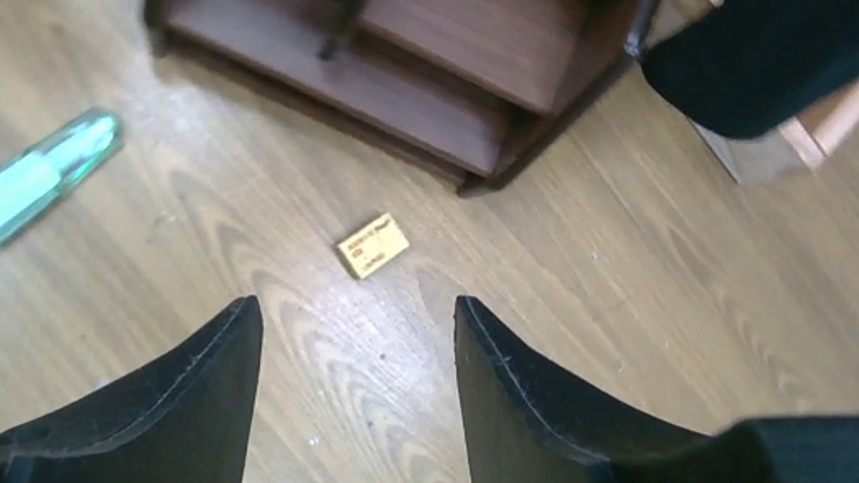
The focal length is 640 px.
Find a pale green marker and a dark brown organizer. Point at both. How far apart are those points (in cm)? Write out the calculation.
Pale green marker: at (2, 205), depth ≈ 28.7 cm
Dark brown organizer: at (445, 18), depth ≈ 27.4 cm
Difference across the image ≈ 21.4 cm
Depth difference = 28.7 - 27.4 = 1.3 cm
Distance = √(difference across the image² + depth difference²) = √(21.4² + 1.3²) = 21.4 cm
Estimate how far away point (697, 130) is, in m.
0.408
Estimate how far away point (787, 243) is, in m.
0.423
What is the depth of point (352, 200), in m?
0.345
